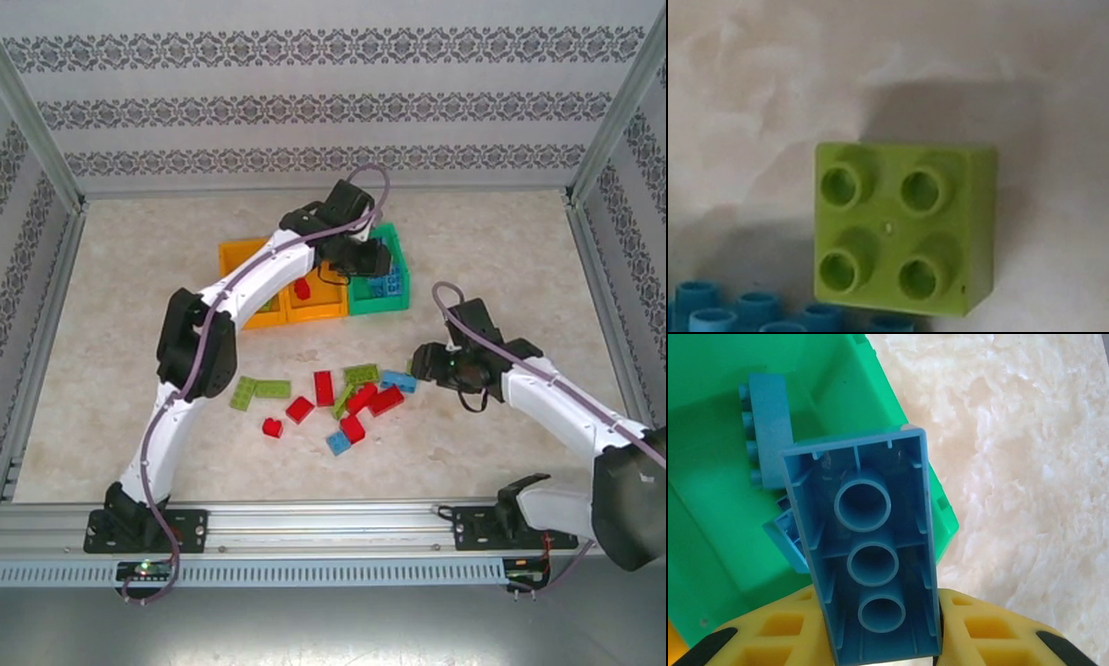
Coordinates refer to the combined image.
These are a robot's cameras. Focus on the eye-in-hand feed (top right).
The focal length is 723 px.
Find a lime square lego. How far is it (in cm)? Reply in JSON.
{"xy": [903, 228], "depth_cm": 13.4}
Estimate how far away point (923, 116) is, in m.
0.15
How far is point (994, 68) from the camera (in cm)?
14.8
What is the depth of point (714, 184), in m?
0.17
